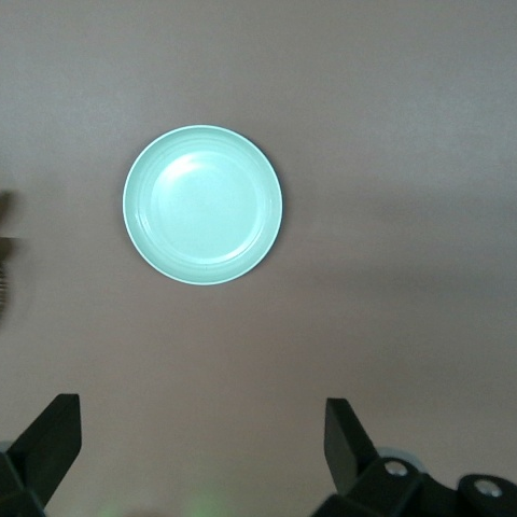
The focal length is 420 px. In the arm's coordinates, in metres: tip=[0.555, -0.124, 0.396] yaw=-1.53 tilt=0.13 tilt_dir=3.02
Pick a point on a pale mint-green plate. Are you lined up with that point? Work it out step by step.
Pale mint-green plate: pixel (203, 191)
Where the gripper would land: (227, 246)
Gap right in the picture ≈ -0.030 m
Gap up in the picture ≈ 0.072 m
Picture right, in the arm's axes = (cos(yaw), sin(yaw)) = (cos(-1.53), sin(-1.53)) = (0.041, -0.999)
Picture up, in the arm's axes = (-sin(yaw), cos(yaw)) = (0.999, 0.041)
Move = gap right * picture right + gap up * picture up = -0.030 * (0.041, -0.999) + 0.072 * (0.999, 0.041) = (0.071, 0.033) m
Target = tip + move = (0.555, -0.124) + (0.071, 0.033) = (0.626, -0.091) m
Length of the move = sqrt(0.071^2 + 0.033^2) = 0.078 m
Lined up (within 0.02 m)? 0.078 >= 0.02, so no
